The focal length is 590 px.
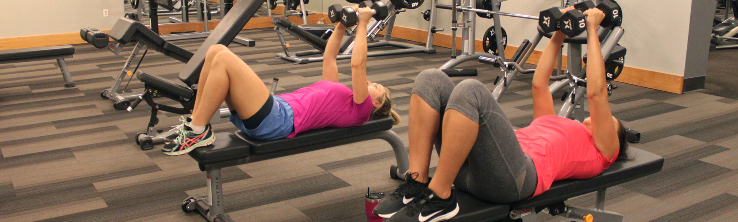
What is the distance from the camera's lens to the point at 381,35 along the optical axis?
7121 millimetres

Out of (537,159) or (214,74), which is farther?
(214,74)

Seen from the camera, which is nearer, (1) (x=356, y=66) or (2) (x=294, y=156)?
(1) (x=356, y=66)

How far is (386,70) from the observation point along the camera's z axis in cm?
506

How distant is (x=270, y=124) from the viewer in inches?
81.3

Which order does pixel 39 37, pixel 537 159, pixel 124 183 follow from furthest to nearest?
pixel 39 37 > pixel 124 183 > pixel 537 159

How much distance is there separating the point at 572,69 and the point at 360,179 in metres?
1.21

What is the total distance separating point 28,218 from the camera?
87.1 inches

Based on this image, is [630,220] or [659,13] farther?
[659,13]

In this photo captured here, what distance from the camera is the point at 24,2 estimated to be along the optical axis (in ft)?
19.8

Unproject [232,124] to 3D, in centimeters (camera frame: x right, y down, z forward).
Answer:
(-81, 8, 350)

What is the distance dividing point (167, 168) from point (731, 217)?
92.6 inches

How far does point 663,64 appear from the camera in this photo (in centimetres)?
426

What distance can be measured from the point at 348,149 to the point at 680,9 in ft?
8.56

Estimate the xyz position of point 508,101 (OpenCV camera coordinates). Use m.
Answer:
(0.93, -0.06, 3.96)

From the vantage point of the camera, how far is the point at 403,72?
16.3 feet

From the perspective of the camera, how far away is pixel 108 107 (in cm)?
388

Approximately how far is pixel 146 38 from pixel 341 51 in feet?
7.41

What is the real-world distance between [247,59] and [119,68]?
3.71 feet

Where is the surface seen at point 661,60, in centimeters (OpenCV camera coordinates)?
(210, -36, 427)

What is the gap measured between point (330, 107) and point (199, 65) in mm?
1243

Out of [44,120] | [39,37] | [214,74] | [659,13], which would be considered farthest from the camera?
[39,37]

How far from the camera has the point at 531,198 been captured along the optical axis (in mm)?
1611
